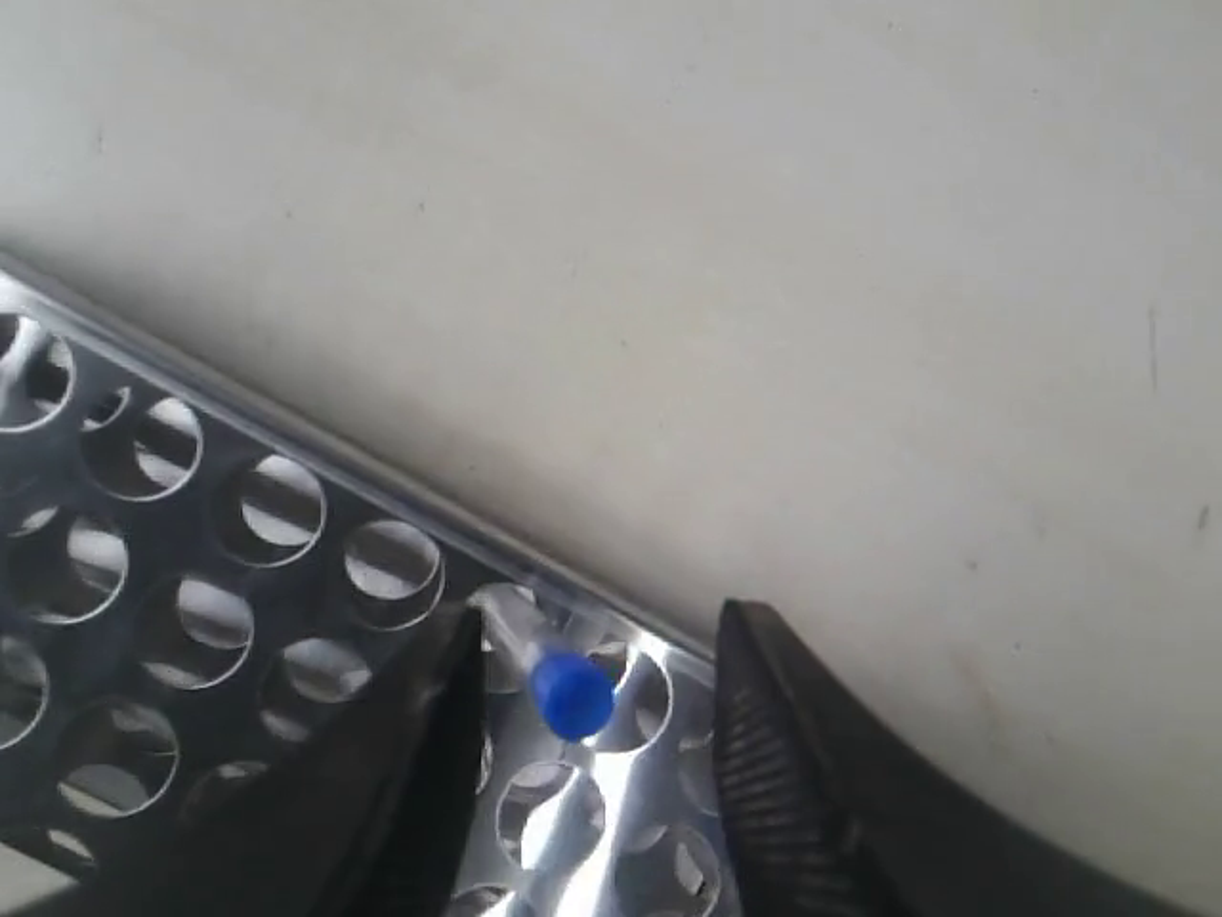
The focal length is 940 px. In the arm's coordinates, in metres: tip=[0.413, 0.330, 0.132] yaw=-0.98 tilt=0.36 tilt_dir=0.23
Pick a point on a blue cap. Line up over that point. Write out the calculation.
Blue cap: at (575, 696)
Going straight down, the gripper lands at: (554, 572)
Gap right in the picture ~ 0.000 m
Gap up in the picture ~ -0.013 m
Picture right, in the arm's axes = (cos(yaw), sin(yaw)) = (cos(-0.98), sin(-0.98)) = (0.557, -0.830)
Picture up, in the arm's axes = (-sin(yaw), cos(yaw)) = (0.830, 0.557)
Move = gap right * picture right + gap up * picture up = 0.000 * (0.557, -0.830) + (-0.013) * (0.830, 0.557) = (-0.011, -0.007) m
Goal = tip + move = (0.413, 0.330) + (-0.011, -0.007) = (0.402, 0.323) m
Distance to move = sqrt((-0.011)**2 + (-0.007)**2) = 0.013 m
Lined up already (within 0.02 m)? 0.013 < 0.02, so yes
